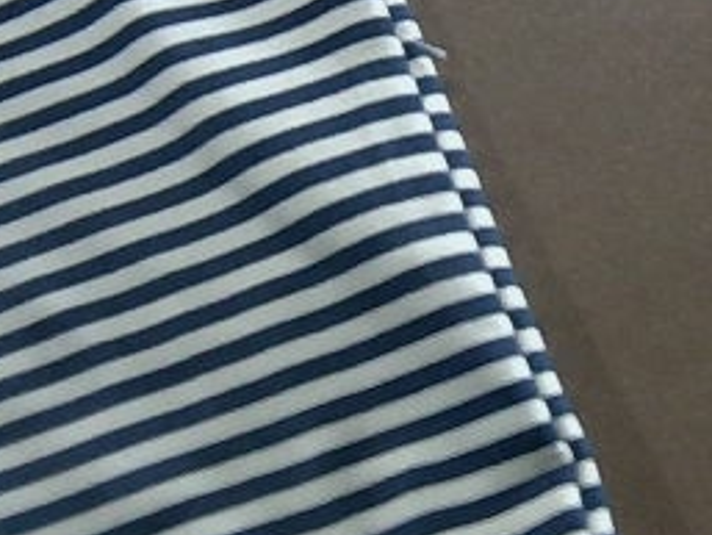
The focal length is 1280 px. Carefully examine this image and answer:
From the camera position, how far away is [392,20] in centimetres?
18.8

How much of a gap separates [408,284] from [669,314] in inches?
1.42

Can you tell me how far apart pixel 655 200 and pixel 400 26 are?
0.046m

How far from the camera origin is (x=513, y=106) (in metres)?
0.185

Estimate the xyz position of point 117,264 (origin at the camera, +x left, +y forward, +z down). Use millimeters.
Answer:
(34, 193, -1)

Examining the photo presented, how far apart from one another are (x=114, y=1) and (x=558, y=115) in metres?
0.069

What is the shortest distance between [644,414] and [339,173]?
5.4 cm

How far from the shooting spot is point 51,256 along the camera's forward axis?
19.6 cm

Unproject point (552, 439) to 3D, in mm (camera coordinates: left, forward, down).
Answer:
(-26, 169, 23)

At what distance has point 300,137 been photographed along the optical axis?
0.186m

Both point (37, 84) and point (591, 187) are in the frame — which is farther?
point (37, 84)

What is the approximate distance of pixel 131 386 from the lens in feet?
0.619

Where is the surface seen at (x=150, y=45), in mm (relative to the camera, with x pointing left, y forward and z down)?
(30, 196, -33)

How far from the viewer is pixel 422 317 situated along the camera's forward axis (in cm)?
17.6

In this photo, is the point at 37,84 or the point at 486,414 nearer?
the point at 486,414

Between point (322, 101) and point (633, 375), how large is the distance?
59mm

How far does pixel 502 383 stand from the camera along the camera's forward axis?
6.73 inches

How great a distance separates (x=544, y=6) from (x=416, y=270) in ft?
0.147

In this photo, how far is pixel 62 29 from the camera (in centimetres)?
20.3

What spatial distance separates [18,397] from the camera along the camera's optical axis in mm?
193
